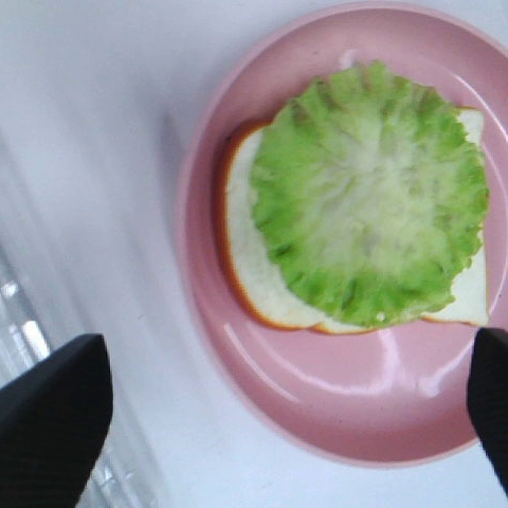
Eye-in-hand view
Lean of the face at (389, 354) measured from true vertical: 89°
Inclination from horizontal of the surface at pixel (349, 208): 1°
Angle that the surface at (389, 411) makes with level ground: 27°
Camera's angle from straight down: 16°
